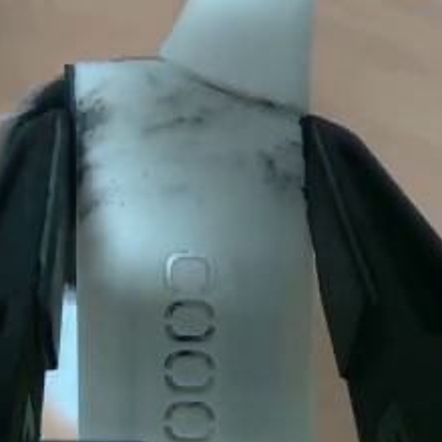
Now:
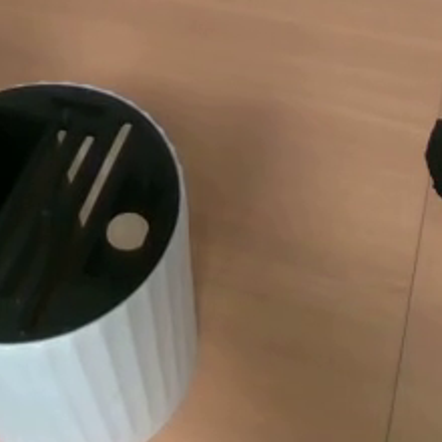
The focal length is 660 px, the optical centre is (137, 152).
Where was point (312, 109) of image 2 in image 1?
[403, 129]
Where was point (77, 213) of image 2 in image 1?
hidden
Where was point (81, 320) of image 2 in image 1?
hidden
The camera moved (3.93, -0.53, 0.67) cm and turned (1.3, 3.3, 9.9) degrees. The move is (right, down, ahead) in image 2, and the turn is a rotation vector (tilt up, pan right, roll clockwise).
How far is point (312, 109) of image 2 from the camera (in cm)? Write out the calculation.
Match in image 1: (403, 129)
Lens distortion: small
Corrected for the turn = (403, 129) rotated by (-1.3, -3.3, -9.9) degrees = (353, 103)
Shift in x = 353 - 312 = 41 px
Pixels from centre = 353 - 137 = 216 px
Depth = (focal length * move right - pixels from centre * move ahead) / shift = (660 * 3.93 - 216 * 0.67) / 41 = (2593.8 - 144.72) / 41 = 2449.08 / 41 = 59.7 cm
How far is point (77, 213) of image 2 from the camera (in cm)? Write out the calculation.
Match in image 1: hidden, so can't triangulate
Depth by eye ~ 31.0 cm
